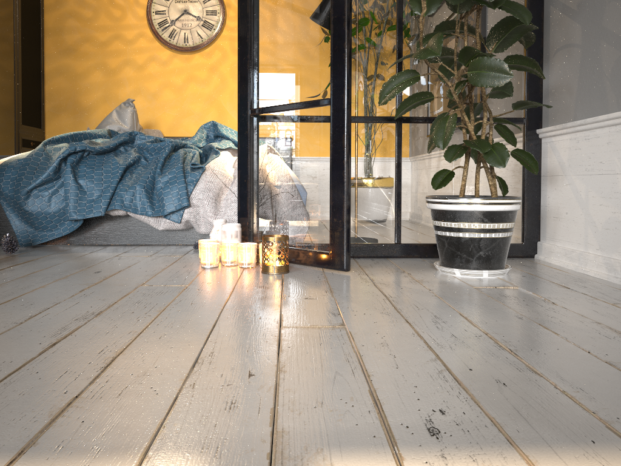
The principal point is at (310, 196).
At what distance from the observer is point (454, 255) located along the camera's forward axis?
6.58 ft

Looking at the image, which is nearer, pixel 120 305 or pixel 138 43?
pixel 120 305

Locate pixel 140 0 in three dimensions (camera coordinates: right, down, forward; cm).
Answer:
(-159, -182, 501)

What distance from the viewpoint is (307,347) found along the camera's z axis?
112 cm

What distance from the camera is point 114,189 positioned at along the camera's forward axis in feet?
9.19

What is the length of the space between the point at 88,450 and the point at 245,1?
209 cm

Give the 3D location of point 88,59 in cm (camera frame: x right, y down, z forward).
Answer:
(-207, -127, 500)

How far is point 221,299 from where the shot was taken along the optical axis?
1576 millimetres

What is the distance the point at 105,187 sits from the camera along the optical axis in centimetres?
281

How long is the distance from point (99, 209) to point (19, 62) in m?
2.52

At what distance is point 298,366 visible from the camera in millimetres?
1005

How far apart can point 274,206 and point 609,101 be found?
53.2 inches

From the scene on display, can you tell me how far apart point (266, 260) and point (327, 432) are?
1.30m

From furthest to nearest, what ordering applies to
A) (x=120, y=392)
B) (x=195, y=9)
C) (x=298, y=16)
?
(x=195, y=9), (x=298, y=16), (x=120, y=392)

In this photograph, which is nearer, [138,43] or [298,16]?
[298,16]

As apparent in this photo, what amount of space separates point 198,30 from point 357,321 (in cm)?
427

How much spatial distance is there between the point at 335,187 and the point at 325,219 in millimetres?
140

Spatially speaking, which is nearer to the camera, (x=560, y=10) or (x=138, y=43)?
(x=560, y=10)

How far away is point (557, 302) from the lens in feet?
5.13

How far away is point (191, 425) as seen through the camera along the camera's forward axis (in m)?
0.76

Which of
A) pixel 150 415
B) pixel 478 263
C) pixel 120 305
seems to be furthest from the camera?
pixel 478 263

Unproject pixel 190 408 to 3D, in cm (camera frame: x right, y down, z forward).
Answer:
(-18, 32, 82)

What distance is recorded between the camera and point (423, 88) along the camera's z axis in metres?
2.47
